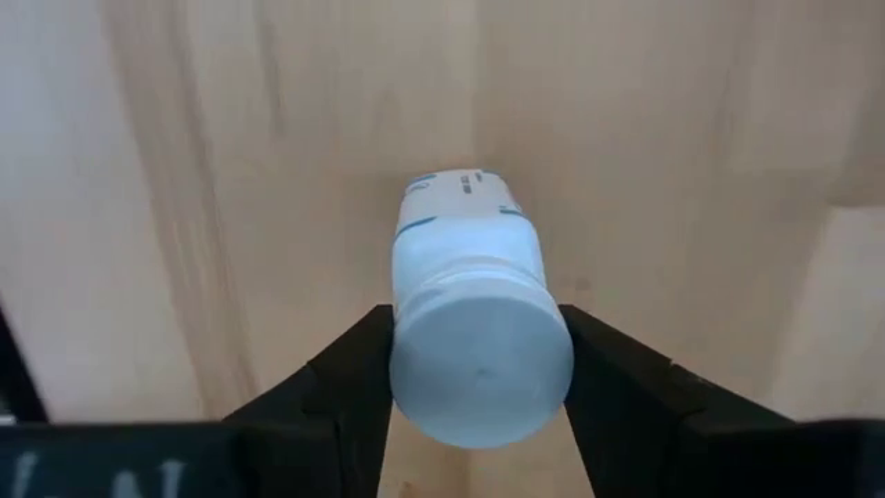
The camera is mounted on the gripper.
To aim the arm at the blue-marked label near (463, 199), jog it 0.4 cm to the left and 2.5 cm up.
The approach depth from the fingertips to the blue-marked label near (463, 199) is about 2.5 cm.
